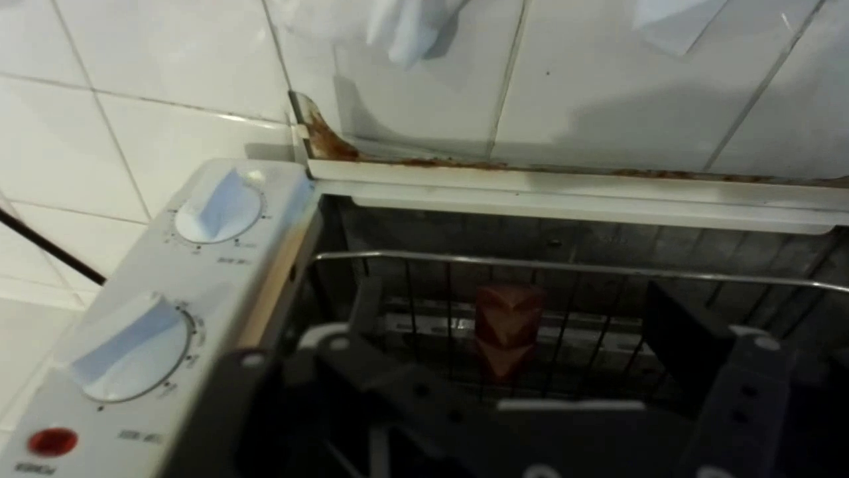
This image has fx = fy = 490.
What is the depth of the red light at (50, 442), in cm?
16.7
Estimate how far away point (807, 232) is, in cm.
22.5
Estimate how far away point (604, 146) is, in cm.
24.7
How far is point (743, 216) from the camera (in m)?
0.228
